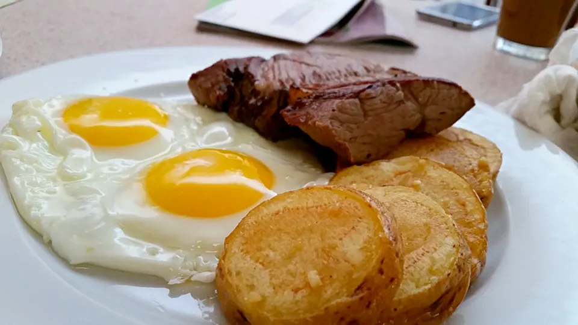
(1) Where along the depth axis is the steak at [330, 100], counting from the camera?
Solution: About 11.2 in
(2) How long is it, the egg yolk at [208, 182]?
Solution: About 1.7 in
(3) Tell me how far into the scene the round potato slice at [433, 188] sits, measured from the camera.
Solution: About 10.4 in
